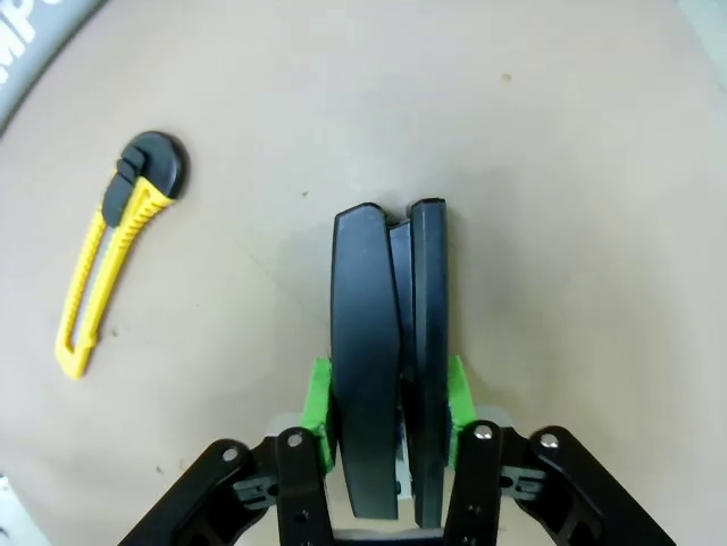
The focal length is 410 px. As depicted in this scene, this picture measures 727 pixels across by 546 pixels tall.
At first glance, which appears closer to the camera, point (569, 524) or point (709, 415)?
point (569, 524)

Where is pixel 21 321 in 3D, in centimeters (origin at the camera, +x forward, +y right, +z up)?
(19.6, -21.7, -2.5)

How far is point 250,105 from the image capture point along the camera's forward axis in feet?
0.475

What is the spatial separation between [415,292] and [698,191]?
0.118m

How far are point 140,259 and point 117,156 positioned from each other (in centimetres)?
5.0

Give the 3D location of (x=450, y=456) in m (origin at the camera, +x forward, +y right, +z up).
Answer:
(0.114, 0.026, -0.052)

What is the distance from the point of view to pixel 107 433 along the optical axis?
195 mm

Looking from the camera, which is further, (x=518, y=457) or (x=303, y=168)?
(x=303, y=168)

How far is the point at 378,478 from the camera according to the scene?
0.138m

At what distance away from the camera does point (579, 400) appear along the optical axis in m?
0.142

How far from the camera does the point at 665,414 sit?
0.136m

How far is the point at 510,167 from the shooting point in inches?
5.20

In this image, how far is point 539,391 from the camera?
14.5cm

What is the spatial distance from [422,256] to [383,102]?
0.058 m

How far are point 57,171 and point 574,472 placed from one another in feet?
0.822

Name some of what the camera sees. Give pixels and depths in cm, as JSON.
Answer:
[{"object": "yellow utility knife", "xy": [109, 269], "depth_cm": 16.3}, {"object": "black stapler", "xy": [366, 283], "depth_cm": 12.8}]

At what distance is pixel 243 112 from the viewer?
5.73 inches

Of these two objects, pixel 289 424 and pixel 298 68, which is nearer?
pixel 289 424
